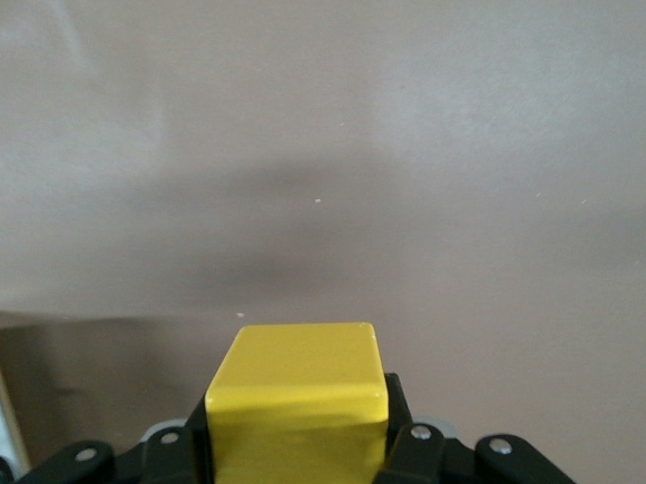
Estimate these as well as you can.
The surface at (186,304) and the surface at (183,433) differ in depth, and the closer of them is the surface at (183,433).
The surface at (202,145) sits 43.0 centimeters from the camera.
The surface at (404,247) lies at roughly 42.7 centimeters from the camera.
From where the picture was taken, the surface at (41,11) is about 42.0 centimeters away.
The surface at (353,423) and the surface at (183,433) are 4.7 centimeters apart.
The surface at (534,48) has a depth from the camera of 37.0 centimeters.
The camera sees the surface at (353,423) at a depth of 12.4 centimeters.
